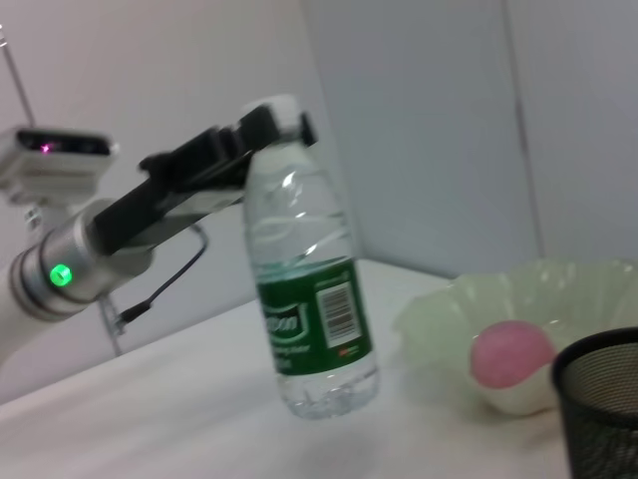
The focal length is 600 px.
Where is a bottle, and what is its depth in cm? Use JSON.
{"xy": [297, 234], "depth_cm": 35.0}
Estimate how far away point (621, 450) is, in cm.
26.4
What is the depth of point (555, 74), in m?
0.516
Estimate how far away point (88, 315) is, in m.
0.790
